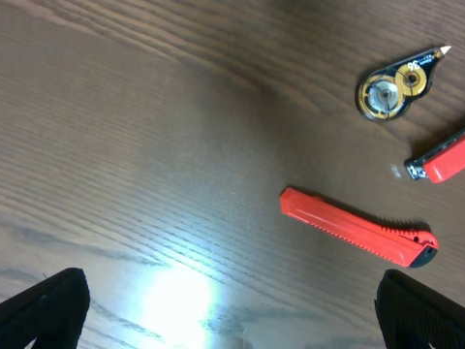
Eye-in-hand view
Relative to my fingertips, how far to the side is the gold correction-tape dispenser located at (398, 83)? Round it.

Looks like 15 cm to the right.

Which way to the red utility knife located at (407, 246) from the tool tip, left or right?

Easy: right.

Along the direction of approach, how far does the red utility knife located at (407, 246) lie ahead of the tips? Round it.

The red utility knife located at (407, 246) is 15 cm ahead.

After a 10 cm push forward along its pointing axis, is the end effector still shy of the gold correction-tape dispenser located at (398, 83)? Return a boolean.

true

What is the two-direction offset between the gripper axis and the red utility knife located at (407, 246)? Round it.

To line the gripper up with the red utility knife located at (407, 246) in its own frame, it should move 16 cm to the right and 11 cm down.

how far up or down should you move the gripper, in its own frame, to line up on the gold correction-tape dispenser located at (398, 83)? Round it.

In the gripper's own frame, the vertical correction needed to align with the gold correction-tape dispenser located at (398, 83) is 2 cm up.

